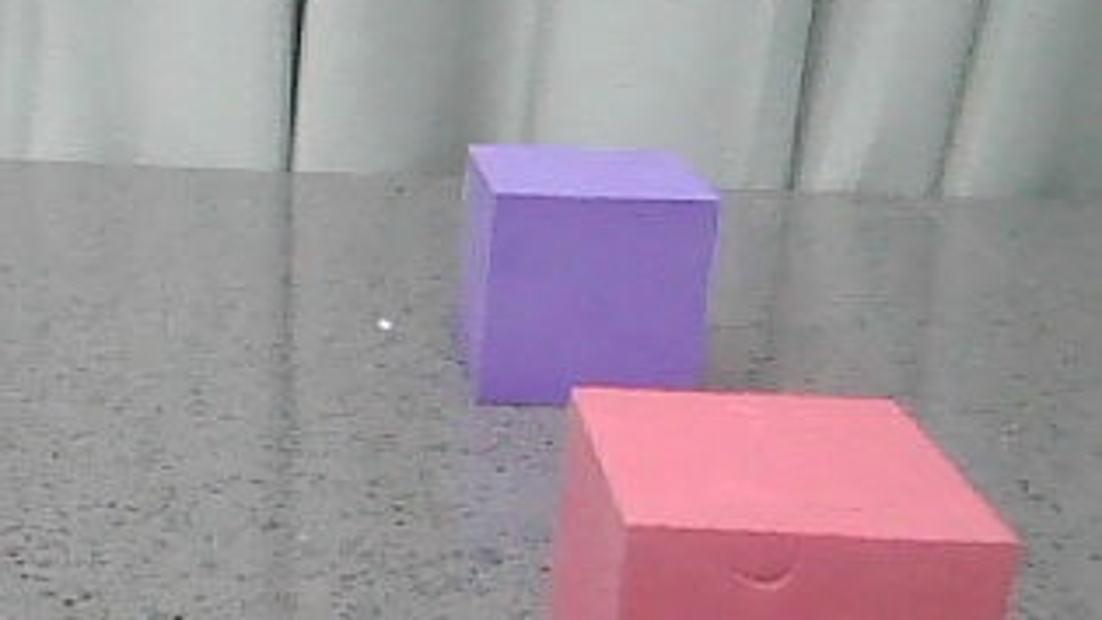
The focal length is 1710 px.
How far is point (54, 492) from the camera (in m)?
0.405
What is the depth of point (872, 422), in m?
0.302
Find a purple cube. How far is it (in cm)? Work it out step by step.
Position in the image: (589, 239)
Endpoints: (467, 271), (705, 279)
Apparent span = √((705 − 467)² + (279 − 271)²) = 238 px
Actual span ≈ 6.4 cm
Depth = focal length × actual span / apparent span = 1710 × 6.4 / 238 = 46.0 cm
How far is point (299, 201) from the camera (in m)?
0.680
